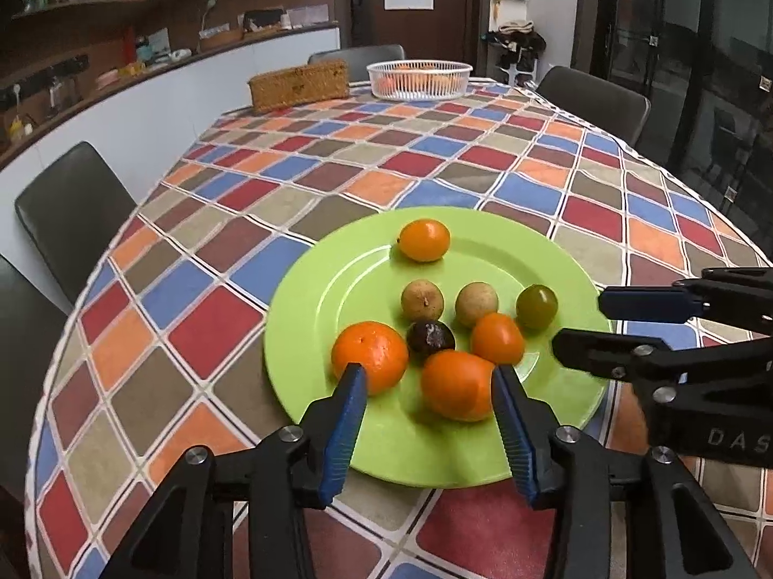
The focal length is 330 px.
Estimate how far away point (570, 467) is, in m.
0.065
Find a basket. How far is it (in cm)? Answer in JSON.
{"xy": [407, 79], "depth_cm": 65.2}
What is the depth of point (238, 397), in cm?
17.2
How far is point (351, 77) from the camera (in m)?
0.950
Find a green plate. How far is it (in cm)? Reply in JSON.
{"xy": [352, 277], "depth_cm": 23.5}
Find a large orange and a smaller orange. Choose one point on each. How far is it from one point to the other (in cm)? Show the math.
Large orange: at (371, 343), depth ≈ 16.1 cm
Smaller orange: at (497, 340), depth ≈ 17.2 cm
Offset in the image plane ≈ 6.4 cm
Depth offset = 17.2 - 16.1 = 1.1 cm
Straight-line distance = √(offset in the image plane² + depth offset²) = √(6.4² + 1.1²) = 6.5 cm
